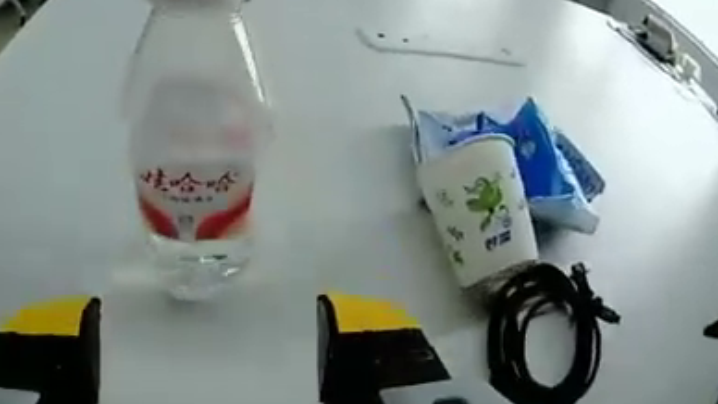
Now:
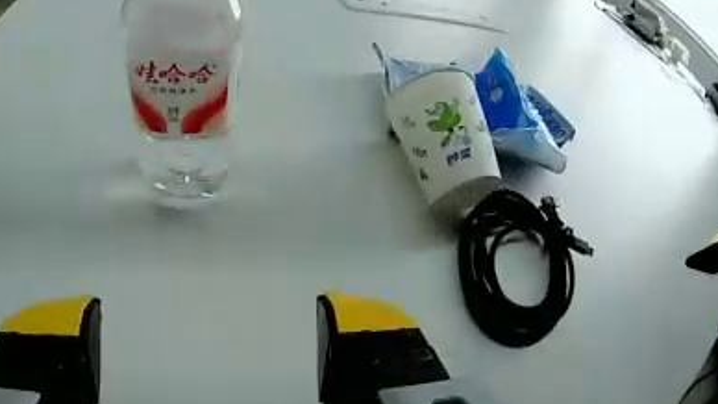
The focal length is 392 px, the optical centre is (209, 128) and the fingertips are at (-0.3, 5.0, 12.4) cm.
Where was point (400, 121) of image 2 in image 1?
[435, 194]
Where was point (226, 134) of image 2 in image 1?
[248, 229]
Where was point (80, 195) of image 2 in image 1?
[83, 272]
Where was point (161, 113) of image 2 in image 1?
[172, 221]
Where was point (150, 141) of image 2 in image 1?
[159, 241]
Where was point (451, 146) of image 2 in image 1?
[491, 229]
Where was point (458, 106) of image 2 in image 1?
[499, 182]
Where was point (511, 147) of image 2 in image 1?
[546, 214]
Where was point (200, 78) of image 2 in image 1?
[220, 187]
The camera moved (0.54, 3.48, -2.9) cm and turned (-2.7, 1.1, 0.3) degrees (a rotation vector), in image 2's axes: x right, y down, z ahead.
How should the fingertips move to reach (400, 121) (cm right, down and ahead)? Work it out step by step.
Same point in image 1: (435, 194)
Lens distortion: too large to triangulate
Depth by eye ~ 24.1 cm
Right of the camera ~ 12.9 cm
Down from the camera ~ -0.4 cm
Offset = (right, down, depth) - fingertips = (12.9, -0.4, 24.1) - (-0.3, 5.0, 12.4) = (13.2, -5.4, 11.7) cm
Between the fingers? no
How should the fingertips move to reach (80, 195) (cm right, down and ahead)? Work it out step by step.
Same point in image 1: (83, 272)
Lens distortion: too large to triangulate
Depth by eye ~ 23.5 cm
Right of the camera ~ -8.1 cm
Down from the camera ~ 4.2 cm
Offset = (right, down, depth) - fingertips = (-8.1, 4.2, 23.5) - (-0.3, 5.0, 12.4) = (-7.8, -0.8, 11.1) cm
Between the fingers? no
